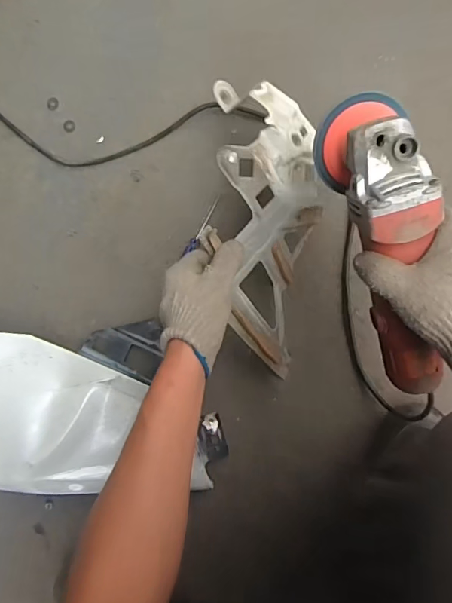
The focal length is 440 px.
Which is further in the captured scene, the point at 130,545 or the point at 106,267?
the point at 106,267

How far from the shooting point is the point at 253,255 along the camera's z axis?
475 millimetres

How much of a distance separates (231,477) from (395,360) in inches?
11.20

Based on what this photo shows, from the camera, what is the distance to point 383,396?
57.0 cm

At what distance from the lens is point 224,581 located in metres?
0.574

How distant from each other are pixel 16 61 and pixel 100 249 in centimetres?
29.7

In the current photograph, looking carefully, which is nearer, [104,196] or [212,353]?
[212,353]

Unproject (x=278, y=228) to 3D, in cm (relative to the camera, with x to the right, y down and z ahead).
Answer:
(5.7, -7.9, 48.4)

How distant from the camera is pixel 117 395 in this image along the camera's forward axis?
56.2cm

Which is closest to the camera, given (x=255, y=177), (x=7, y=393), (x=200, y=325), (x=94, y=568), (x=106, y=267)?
(x=94, y=568)

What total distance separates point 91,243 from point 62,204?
7.1cm

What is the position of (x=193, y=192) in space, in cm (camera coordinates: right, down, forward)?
(-4.4, -14.7, 59.7)

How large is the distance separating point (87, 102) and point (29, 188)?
14.8 cm

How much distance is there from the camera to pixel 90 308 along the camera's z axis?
0.605m

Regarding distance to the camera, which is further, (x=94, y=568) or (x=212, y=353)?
(x=212, y=353)

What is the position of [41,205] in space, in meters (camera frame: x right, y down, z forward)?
(-0.261, -0.135, 0.624)

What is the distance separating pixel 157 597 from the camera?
337mm

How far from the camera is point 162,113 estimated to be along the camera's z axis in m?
0.618

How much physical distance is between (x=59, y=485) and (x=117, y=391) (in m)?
0.130

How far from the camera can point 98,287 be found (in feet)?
1.994

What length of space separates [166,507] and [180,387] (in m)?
0.098

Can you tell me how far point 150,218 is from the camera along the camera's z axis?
23.93 inches

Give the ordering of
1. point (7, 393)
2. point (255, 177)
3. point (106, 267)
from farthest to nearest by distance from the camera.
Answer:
point (106, 267) → point (7, 393) → point (255, 177)
